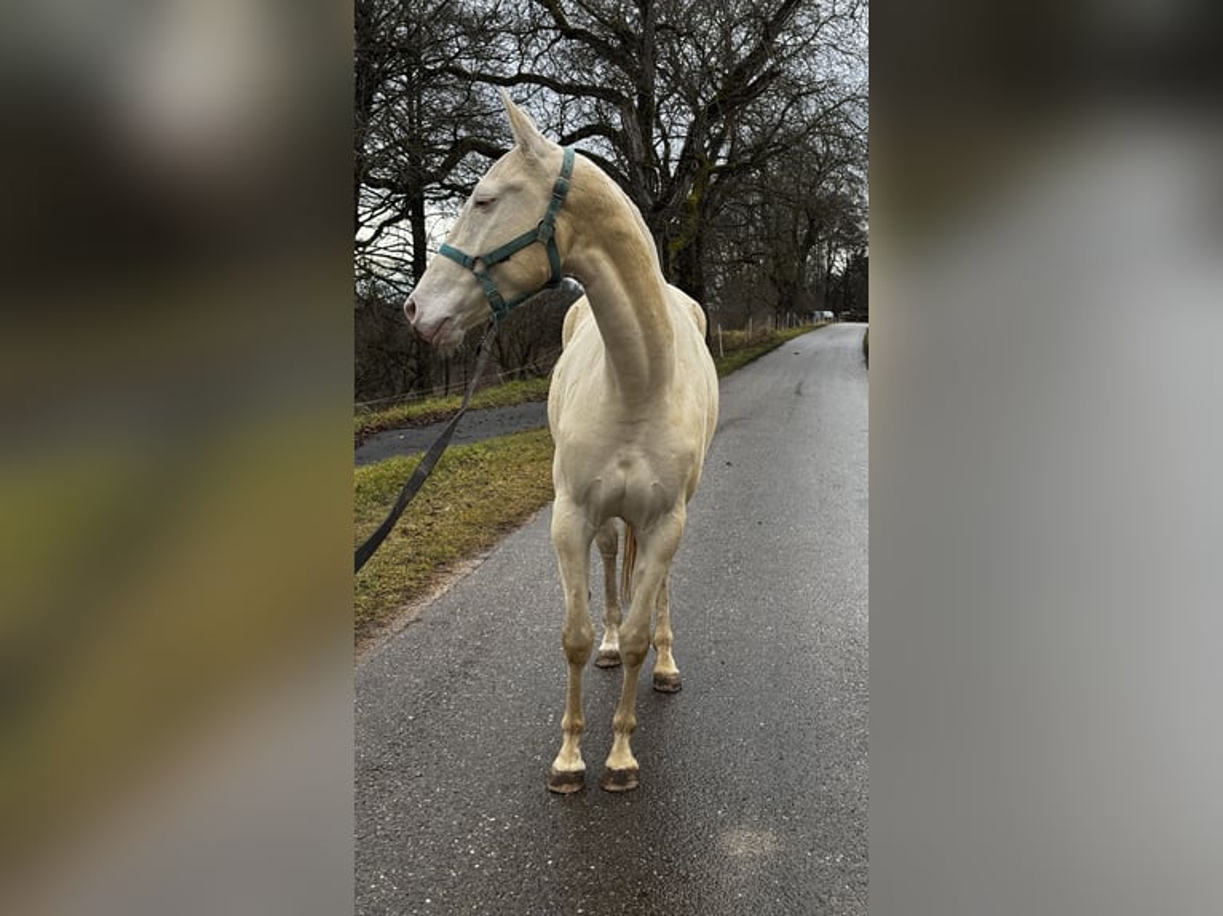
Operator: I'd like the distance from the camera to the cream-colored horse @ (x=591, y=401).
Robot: Roughly 3.05 m.
